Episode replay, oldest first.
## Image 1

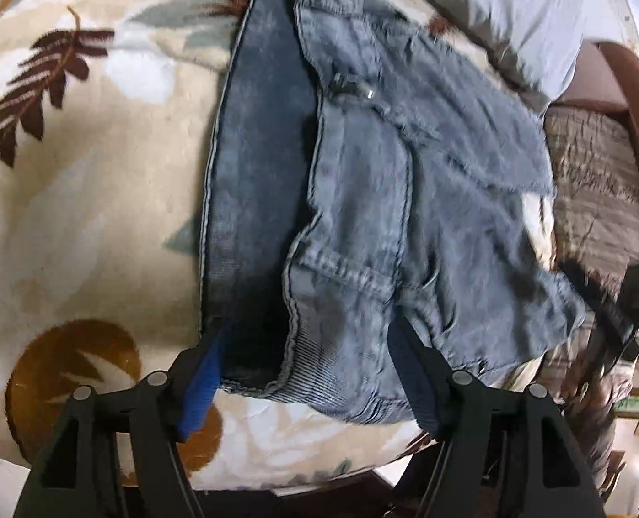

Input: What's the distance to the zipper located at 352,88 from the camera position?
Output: The depth is 149 mm.
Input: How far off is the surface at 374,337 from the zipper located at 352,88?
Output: About 147 mm.
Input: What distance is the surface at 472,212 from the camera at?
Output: About 225 mm from the camera.
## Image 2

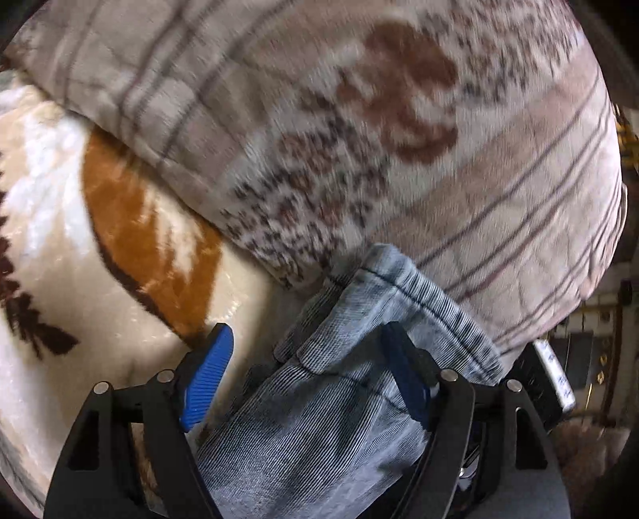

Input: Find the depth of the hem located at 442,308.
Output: 103 mm or so.
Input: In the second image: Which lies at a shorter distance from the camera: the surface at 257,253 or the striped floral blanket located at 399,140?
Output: The striped floral blanket located at 399,140 sits closer.
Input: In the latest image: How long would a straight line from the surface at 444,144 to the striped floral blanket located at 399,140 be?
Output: Just about 18 mm.
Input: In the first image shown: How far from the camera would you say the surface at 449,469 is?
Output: Around 44 mm.
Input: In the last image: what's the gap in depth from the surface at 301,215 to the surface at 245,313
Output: The surface at 245,313 is farther by 29 mm.
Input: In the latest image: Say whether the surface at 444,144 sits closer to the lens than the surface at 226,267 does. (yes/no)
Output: yes
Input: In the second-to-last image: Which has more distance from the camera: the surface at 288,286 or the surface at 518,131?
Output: The surface at 518,131 is more distant.
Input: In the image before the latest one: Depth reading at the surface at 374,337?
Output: I'd say 146 mm.
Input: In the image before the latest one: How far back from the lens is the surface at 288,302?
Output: 119 mm, roughly.
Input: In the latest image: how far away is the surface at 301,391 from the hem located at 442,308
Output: Roughly 77 mm.
